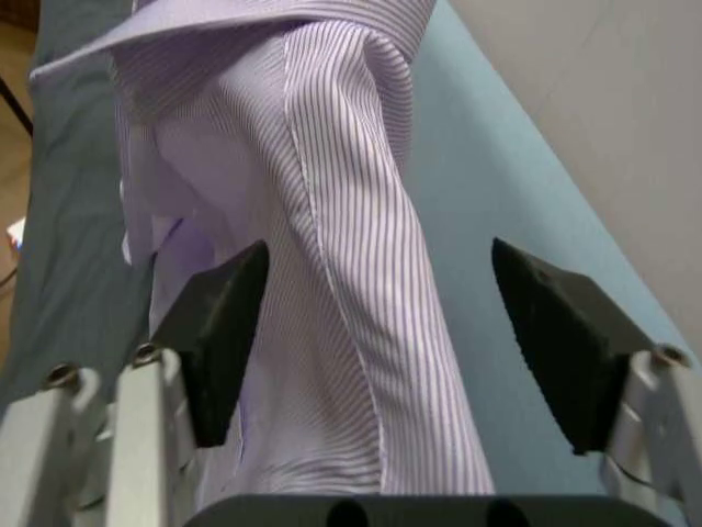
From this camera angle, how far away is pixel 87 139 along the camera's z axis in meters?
0.63

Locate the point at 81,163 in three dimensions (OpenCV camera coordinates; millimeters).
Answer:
(-463, -134, 613)

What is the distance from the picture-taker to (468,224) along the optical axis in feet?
1.96

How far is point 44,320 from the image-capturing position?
490mm

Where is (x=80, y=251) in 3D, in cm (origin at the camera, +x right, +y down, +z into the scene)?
(-41.5, -1.6, 54.7)

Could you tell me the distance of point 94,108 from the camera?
66.3cm

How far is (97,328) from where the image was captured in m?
0.50

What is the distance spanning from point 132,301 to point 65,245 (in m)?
0.13

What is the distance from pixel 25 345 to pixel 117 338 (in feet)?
0.35

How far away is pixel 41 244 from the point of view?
0.54m

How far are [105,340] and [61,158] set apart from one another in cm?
29.2

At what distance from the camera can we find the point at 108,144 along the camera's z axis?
634mm

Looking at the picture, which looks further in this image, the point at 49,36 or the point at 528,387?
the point at 49,36

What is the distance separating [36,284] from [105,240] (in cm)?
9.7

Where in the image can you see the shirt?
[351, 220]

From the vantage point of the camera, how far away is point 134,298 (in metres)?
0.53
